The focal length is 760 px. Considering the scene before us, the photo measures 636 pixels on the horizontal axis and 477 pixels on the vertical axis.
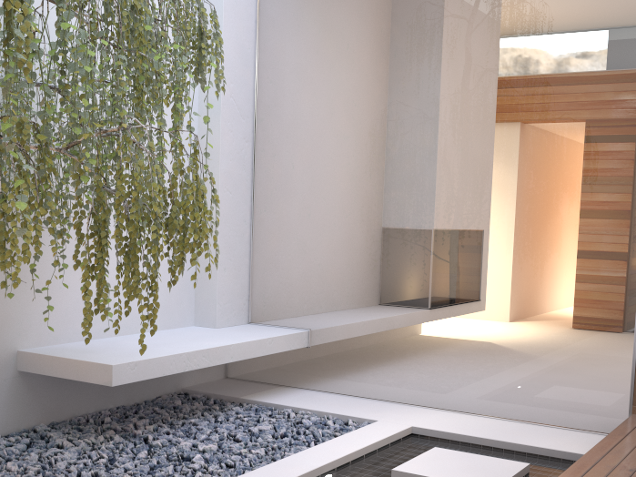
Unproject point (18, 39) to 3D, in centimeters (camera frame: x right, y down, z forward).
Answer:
(-83, -55, 241)

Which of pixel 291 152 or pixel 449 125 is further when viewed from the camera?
pixel 291 152

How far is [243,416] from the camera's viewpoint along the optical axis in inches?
172

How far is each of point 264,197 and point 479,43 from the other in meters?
1.73

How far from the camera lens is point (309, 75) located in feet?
16.2

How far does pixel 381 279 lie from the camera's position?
4619 mm

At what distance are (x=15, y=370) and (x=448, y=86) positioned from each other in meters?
2.68

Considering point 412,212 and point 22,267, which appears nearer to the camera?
point 22,267

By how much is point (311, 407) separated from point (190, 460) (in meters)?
0.97

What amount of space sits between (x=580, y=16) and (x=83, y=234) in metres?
2.62

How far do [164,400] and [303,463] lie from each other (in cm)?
159

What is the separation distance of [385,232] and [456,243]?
0.48 m

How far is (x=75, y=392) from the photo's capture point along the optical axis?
4468 millimetres

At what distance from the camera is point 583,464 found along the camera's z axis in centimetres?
288

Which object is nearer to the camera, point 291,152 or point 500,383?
point 500,383

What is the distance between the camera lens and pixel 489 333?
419 cm

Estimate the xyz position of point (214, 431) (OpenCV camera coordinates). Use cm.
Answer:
(-52, 102, 416)

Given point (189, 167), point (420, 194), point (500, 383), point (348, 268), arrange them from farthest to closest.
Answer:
point (348, 268)
point (420, 194)
point (500, 383)
point (189, 167)

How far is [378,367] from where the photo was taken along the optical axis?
4.63 metres

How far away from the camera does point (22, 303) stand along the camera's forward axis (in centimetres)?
422

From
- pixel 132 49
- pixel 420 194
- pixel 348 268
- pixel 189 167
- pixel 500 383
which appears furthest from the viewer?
pixel 348 268

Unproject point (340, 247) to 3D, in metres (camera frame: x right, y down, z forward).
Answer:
(0.14, 0.05, 4.80)

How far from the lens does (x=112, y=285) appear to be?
182 inches
